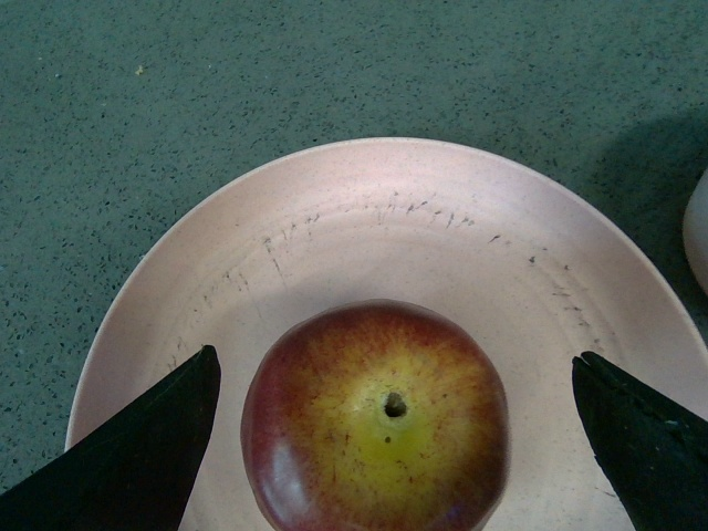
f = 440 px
Relative to the end effector, the plate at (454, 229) falls on the right.
To face the apple head-on, the hand should translate 0.4cm left and 1.2cm down.
The gripper's remaining advance to be level with the plate is 10.7cm.
